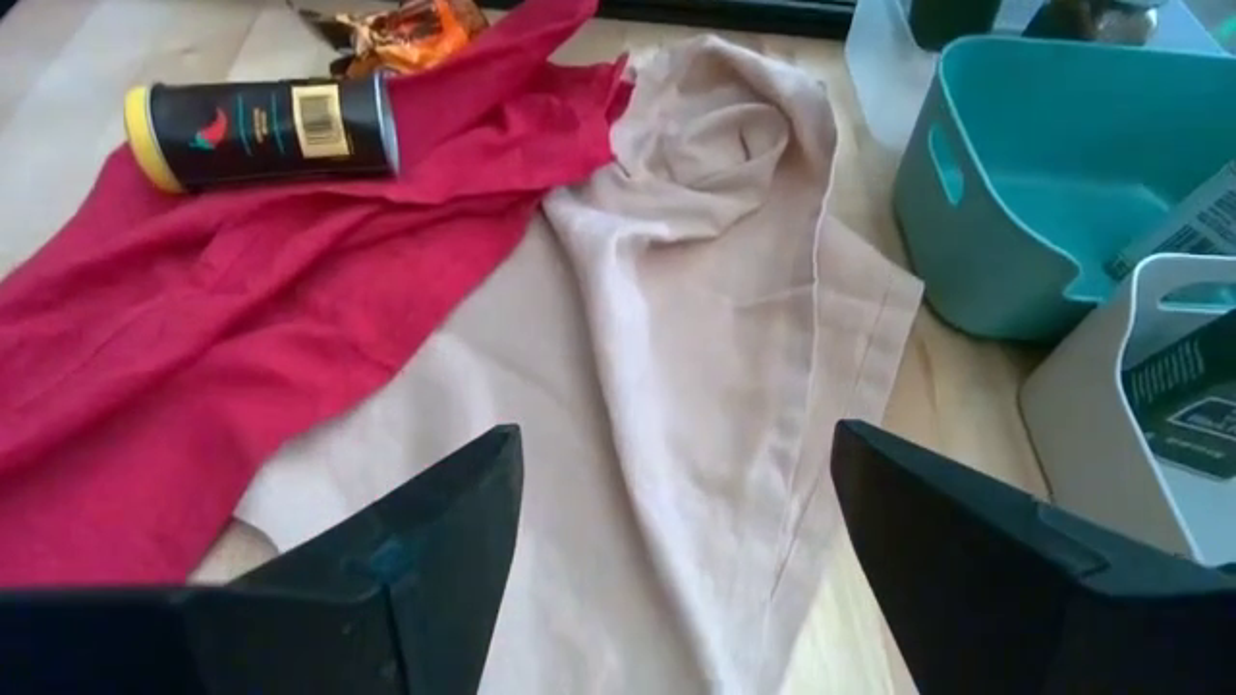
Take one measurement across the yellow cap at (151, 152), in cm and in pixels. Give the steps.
Real size ≈ 4.3 cm
Endpoints: (129, 91), (164, 189)
Size in pixels = √((164 − 129)² + (189 − 91)²) = 104 px
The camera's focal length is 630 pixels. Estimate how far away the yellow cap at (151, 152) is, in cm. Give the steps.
Depth = focal length × real size / size in pixels = 630 × 4.3 / 104 = 26.0 cm
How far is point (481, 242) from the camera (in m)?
0.302
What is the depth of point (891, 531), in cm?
8.8
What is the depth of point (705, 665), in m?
0.214
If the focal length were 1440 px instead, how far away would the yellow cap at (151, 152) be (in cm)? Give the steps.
Depth = focal length × real size / size in pixels = 1440 × 4.3 / 104 = 59.5 cm
